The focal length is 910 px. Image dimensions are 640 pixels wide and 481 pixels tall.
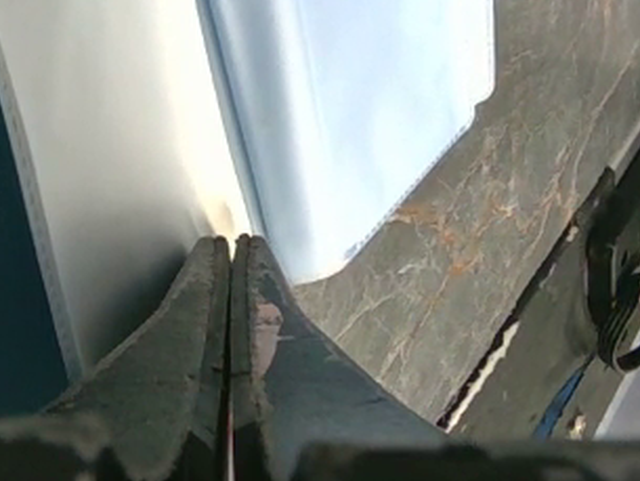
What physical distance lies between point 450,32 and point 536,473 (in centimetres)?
15.0

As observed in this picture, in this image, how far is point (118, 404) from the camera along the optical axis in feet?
0.27

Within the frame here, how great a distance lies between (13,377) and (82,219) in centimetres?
2.5

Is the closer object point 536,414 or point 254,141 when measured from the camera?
point 254,141

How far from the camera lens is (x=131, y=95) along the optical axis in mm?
119

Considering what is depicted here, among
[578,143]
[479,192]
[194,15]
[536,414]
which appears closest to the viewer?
[194,15]

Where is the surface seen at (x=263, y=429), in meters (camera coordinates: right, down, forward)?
(-0.005, 0.015, 0.075)

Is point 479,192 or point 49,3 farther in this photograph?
point 479,192

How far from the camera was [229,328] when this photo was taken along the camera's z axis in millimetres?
104

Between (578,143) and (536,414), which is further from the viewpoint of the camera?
(536,414)

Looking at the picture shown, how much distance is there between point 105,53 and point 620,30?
0.747 feet

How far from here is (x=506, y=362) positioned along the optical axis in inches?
11.34

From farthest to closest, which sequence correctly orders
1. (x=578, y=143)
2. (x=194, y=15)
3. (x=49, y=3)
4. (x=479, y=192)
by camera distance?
(x=578, y=143), (x=479, y=192), (x=194, y=15), (x=49, y=3)

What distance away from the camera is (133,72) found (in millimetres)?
119

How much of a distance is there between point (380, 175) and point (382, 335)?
5.8 centimetres

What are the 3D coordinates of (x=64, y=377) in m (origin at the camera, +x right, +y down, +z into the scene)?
(-0.037, 0.019, 0.128)

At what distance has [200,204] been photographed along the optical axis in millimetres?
139

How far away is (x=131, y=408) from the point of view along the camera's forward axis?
0.08m

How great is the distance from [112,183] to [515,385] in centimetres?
20.9

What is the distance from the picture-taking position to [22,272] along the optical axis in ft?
0.38

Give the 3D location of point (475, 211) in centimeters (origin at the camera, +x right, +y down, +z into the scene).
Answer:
(3.9, -0.8, 24.0)

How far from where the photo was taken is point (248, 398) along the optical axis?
0.274ft
